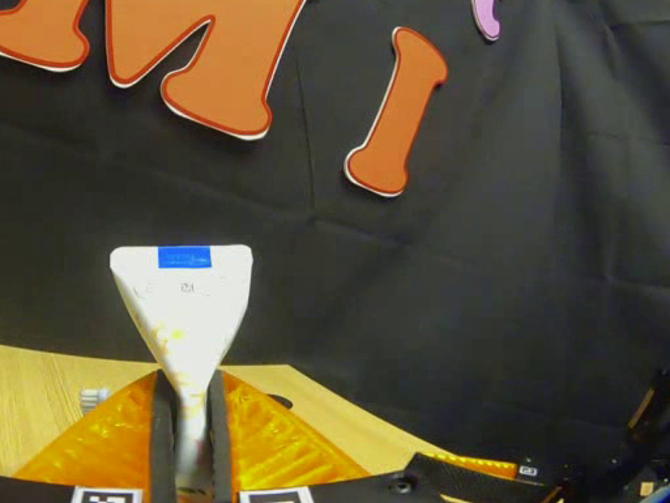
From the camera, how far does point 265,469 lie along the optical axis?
0.291 ft

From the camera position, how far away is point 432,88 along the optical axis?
70.7cm

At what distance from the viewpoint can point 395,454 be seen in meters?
0.521

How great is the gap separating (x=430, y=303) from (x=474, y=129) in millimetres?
415

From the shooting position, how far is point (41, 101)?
32.1cm

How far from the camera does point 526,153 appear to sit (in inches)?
36.59

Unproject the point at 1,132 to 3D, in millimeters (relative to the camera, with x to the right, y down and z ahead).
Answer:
(-329, -131, 305)

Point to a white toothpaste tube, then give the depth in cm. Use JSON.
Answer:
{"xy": [184, 299], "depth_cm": 12.6}

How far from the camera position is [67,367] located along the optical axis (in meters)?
0.444

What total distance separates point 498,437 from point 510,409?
67 mm

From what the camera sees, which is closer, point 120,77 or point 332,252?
point 120,77

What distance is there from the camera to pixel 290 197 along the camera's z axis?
1.958 ft

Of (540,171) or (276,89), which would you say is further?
(540,171)

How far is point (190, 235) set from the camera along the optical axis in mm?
518

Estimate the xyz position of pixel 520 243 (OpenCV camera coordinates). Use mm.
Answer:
(459, -3, 954)

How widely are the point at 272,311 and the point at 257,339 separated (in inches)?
2.30

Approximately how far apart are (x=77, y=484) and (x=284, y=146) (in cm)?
54.2

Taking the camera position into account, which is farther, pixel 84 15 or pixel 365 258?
pixel 365 258
